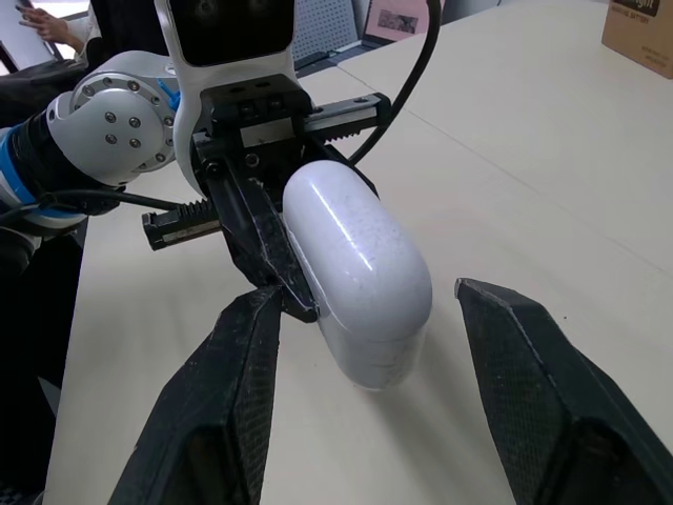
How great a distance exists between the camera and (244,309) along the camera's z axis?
7.9cm

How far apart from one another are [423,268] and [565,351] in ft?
0.100

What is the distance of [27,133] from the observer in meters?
0.225

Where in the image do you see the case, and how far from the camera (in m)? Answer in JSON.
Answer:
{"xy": [358, 268], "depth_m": 0.083}

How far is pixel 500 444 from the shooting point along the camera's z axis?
0.259 feet

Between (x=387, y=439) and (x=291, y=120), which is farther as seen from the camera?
(x=387, y=439)

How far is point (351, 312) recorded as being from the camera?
8.2cm

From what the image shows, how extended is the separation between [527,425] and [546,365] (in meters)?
0.011

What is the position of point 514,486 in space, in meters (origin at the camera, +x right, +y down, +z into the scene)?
(0.032, 0.042, 0.074)

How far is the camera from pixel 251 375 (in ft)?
0.229

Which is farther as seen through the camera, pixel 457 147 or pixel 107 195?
pixel 457 147

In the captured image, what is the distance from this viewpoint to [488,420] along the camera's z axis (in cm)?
8.5

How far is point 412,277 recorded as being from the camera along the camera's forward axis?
0.083 metres

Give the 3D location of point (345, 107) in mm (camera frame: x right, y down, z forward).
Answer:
(3, -58, 162)

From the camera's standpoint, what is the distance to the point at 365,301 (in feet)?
0.267

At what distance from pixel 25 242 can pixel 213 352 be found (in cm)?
27.0

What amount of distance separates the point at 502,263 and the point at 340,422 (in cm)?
16.0

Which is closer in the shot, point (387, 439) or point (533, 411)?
point (533, 411)
